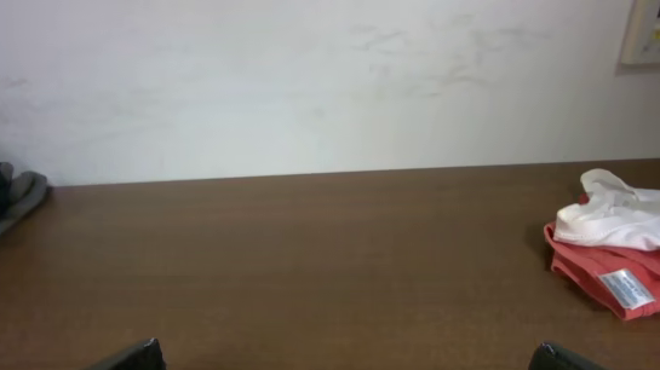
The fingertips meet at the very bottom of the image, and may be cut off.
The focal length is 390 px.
**Question:** Side of the shirt at (650,276) with respect to the end effector: left or right?
a: right b: left
**Answer:** a

**Question:** Distance from the jaw tips to the shirt at (650,276) along the approach axis?
a: 107 mm b: 54 mm c: 211 mm d: 28 mm
**Answer:** c

